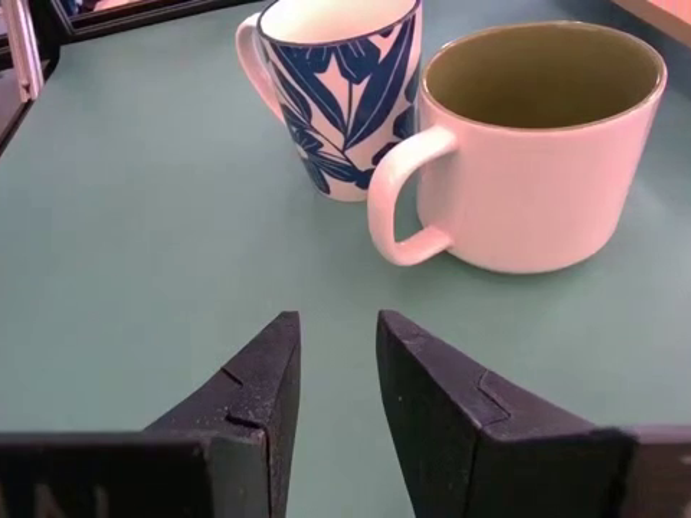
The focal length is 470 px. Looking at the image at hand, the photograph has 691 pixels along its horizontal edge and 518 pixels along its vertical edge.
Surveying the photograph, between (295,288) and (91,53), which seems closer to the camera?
(295,288)

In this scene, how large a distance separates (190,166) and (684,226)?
0.31 m

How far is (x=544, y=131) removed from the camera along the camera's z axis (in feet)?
0.58

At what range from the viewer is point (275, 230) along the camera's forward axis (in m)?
0.29

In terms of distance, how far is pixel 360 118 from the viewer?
245 mm

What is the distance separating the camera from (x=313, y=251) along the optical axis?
0.894ft

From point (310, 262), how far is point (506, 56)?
0.479 ft

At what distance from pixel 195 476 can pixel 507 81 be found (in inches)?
10.20

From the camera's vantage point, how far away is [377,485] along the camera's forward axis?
184mm

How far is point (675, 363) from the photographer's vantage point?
203 millimetres

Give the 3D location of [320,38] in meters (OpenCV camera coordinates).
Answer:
(-0.015, -0.126, 0.267)

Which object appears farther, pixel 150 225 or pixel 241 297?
pixel 150 225

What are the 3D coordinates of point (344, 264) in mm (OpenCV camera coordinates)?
(-1, 3, 262)

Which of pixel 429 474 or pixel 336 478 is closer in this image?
pixel 429 474

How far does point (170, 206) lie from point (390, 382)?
10.46 inches

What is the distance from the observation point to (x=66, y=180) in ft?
1.18

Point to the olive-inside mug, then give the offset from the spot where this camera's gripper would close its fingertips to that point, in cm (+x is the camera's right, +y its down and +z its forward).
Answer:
(537, 144), offset (7.0, -6.1, 7.1)

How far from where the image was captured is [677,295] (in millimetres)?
224
